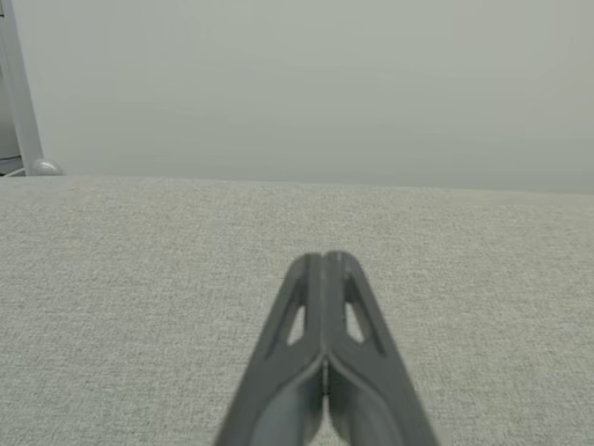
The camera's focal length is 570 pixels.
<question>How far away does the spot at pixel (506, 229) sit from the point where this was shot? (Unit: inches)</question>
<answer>approximately 15.4 inches</answer>
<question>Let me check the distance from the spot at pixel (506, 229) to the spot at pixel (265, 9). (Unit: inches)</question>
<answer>approximately 11.9 inches</answer>
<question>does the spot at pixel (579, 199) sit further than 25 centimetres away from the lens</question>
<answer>yes</answer>
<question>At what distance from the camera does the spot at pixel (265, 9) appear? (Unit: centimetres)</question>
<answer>approximately 52.9 centimetres</answer>
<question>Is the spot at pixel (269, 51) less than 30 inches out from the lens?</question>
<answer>yes</answer>
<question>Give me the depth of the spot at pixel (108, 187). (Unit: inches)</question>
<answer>approximately 16.3 inches</answer>
